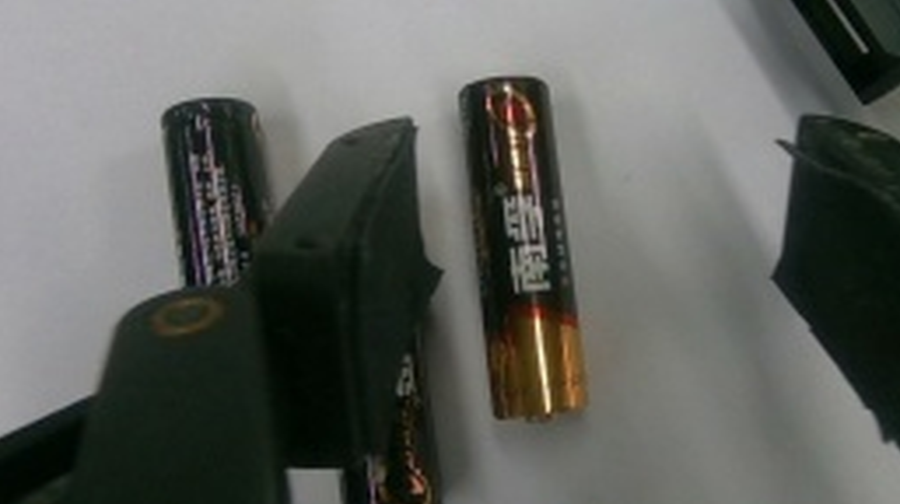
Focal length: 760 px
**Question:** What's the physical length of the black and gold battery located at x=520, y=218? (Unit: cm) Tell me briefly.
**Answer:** The longest measurement of the black and gold battery located at x=520, y=218 is around 5 cm.

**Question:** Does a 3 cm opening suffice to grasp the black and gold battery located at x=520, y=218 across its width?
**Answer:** yes

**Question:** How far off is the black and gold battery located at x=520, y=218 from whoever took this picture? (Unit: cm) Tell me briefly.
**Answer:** The black and gold battery located at x=520, y=218 appears at a camera distance of 11 cm.

